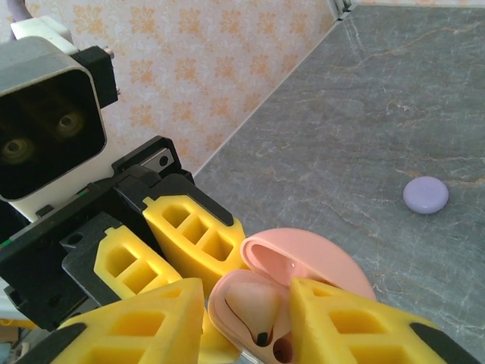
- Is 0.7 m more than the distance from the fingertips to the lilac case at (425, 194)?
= Yes
